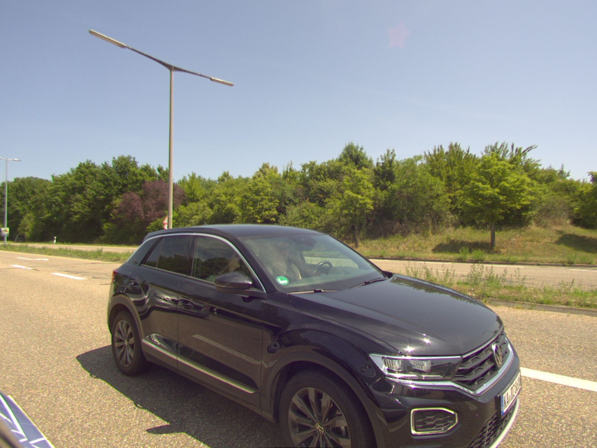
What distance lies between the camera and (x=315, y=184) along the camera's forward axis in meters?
35.0

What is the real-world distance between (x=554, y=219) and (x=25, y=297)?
34402 mm

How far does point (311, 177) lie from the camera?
1433 inches

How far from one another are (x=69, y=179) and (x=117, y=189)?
19697 mm

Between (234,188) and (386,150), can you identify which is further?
(234,188)

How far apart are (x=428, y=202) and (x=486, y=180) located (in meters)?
4.65

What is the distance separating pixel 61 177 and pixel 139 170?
2257 centimetres

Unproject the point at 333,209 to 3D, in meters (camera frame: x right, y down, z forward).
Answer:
(2.99, -1.19, 31.52)

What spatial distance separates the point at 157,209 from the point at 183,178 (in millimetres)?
11593

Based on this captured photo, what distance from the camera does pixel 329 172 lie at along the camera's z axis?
117 ft

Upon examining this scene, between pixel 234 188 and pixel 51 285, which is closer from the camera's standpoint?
pixel 51 285

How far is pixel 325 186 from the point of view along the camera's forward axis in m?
34.6

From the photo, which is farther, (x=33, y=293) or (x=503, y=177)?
(x=503, y=177)

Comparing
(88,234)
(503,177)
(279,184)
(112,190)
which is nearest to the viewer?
(503,177)

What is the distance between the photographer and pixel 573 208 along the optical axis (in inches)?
1096

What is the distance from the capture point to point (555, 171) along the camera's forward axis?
115 ft

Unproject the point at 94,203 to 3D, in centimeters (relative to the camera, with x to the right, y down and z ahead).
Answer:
(-2985, -291, 5487)

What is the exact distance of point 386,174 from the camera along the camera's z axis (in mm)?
31448

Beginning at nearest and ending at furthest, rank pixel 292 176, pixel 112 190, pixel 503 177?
1. pixel 503 177
2. pixel 292 176
3. pixel 112 190

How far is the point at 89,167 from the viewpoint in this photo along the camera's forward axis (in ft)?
204

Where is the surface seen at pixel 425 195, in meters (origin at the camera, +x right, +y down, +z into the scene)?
(9.89, -2.19, 28.74)

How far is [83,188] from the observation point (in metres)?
60.6

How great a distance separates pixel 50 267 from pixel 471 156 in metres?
30.6
